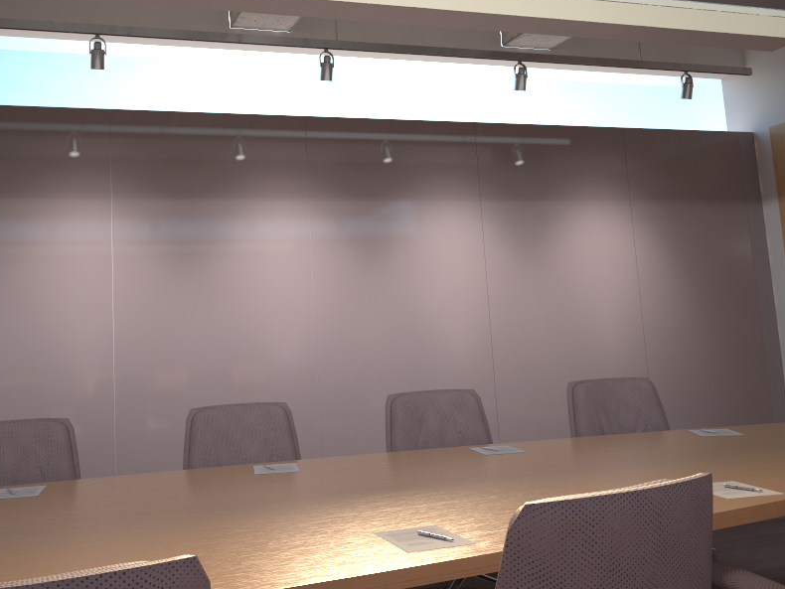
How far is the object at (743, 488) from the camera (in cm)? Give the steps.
Edges: (723, 484), (762, 490)
Actual span ≈ 11.1 cm
Span in pixels = √((762 - 723)² + (490 - 484)²) = 39 px
Focal length ≈ 880 px
Depth = focal length × actual span / span in pixels = 880 × 11.1 / 39 = 250.5 cm
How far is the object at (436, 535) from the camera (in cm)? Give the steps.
Edges: (417, 531), (454, 539)
Actual span ≈ 9.0 cm
Span in pixels = √((454 - 417)² + (539 - 531)²) = 38 px
Depth = focal length × actual span / span in pixels = 880 × 9.0 / 38 = 208.4 cm
